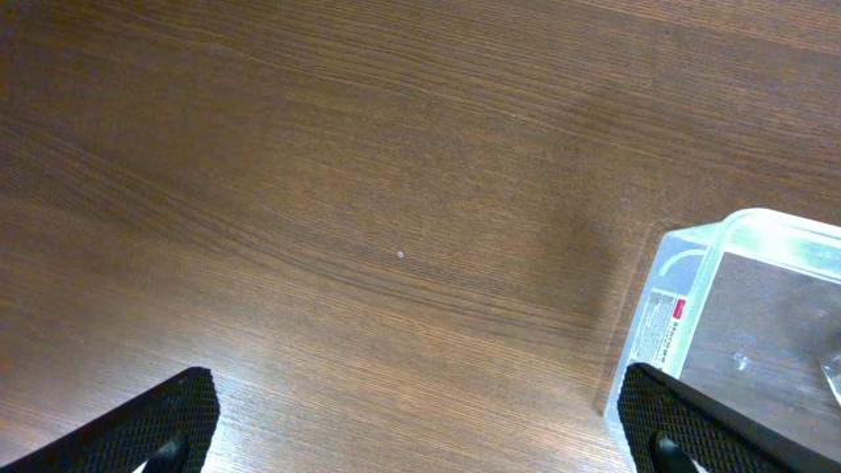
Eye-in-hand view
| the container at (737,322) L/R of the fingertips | right |
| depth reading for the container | 32.5cm |
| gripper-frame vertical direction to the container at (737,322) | down |
